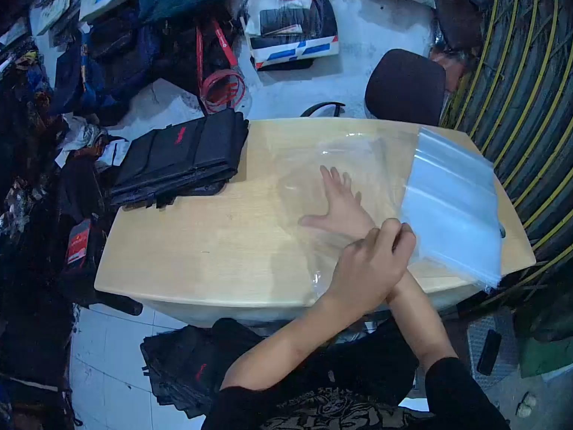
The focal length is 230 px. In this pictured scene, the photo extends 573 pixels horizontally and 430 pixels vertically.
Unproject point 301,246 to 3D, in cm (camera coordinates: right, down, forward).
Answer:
(2.8, 6.0, 43.7)

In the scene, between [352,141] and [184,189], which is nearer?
[184,189]

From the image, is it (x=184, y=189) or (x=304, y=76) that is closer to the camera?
(x=184, y=189)

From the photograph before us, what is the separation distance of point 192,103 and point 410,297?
134.9cm

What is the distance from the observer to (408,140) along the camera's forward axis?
0.61 m

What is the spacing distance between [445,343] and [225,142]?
1.980 ft

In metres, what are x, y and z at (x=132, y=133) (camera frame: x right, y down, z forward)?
(-1.004, -0.532, 1.173)

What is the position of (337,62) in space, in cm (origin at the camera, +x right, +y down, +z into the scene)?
(25.2, -78.4, 96.9)

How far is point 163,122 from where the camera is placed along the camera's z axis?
116.5 centimetres

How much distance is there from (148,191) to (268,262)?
0.33 m

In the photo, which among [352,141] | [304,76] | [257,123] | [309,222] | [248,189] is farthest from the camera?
[304,76]

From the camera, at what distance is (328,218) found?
39.3cm

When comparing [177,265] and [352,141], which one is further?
[352,141]

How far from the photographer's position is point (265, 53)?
808 mm

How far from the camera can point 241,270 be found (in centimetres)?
41.5

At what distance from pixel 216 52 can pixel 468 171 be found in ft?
3.50

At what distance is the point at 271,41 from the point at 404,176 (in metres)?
0.76

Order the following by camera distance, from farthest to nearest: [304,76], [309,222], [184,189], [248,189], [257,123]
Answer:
[304,76]
[257,123]
[248,189]
[184,189]
[309,222]

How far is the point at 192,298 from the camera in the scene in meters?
0.41

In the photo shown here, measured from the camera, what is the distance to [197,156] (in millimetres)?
486

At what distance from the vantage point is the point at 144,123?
1.14m

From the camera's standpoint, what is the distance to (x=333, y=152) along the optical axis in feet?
1.87

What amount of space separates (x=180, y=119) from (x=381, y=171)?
118.1 centimetres
